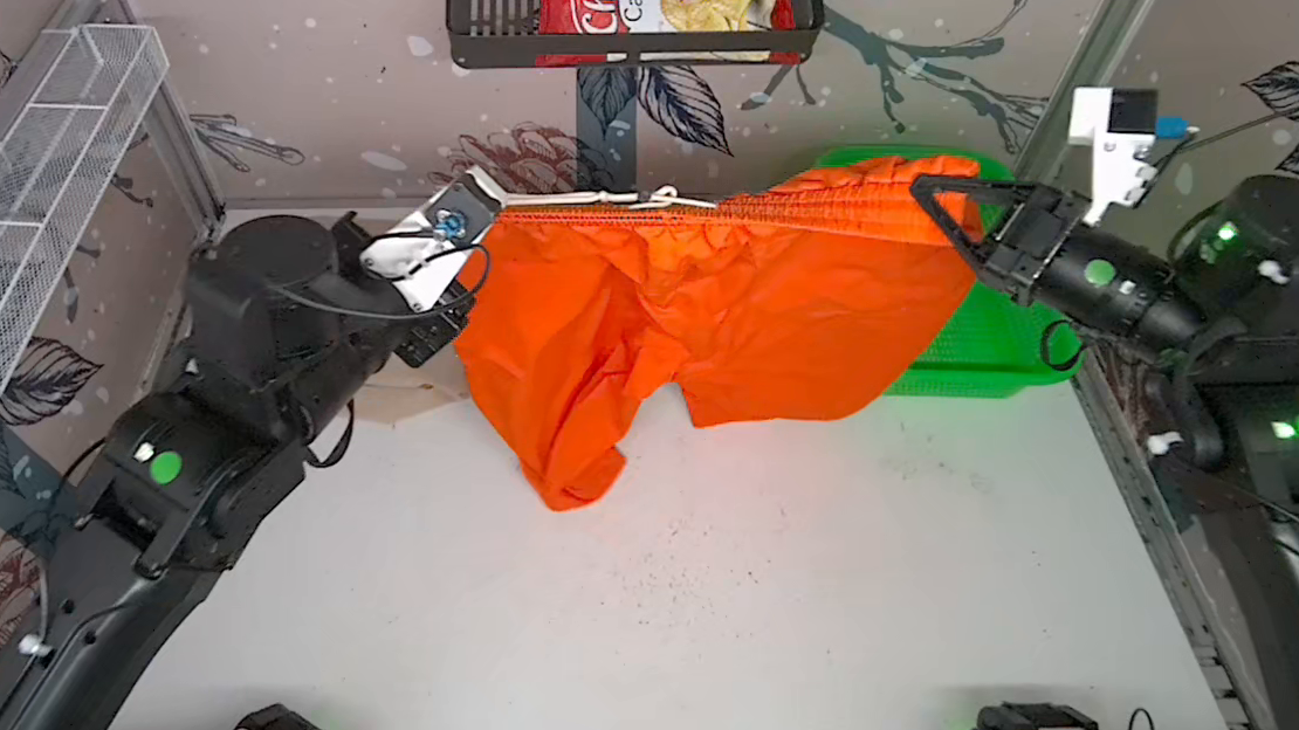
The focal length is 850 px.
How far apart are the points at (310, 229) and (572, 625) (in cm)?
58.3
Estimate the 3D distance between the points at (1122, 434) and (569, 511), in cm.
69.1
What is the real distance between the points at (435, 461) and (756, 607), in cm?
38.9
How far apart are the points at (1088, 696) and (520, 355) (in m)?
0.636
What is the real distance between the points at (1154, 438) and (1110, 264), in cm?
10.3
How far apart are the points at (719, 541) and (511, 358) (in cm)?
31.7
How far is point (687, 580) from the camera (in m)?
0.885
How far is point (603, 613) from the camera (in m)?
0.867
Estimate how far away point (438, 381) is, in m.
0.995
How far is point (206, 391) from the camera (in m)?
0.451
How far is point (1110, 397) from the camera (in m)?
1.074
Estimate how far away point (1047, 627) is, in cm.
84.4
